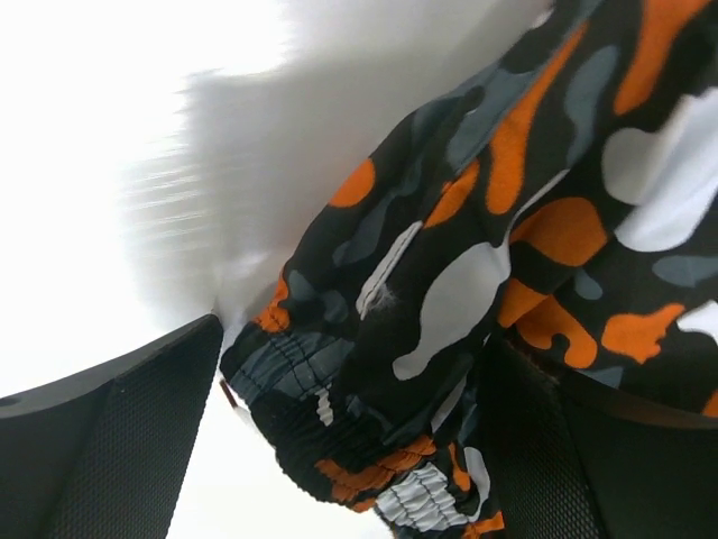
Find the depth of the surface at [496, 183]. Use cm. about 9.6 cm
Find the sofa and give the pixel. This image doesn't seem to have a sofa in it.
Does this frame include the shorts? yes
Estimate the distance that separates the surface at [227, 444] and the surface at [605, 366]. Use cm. about 14.4 cm
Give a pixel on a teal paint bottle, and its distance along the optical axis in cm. I don't see the teal paint bottle anywhere in the frame.
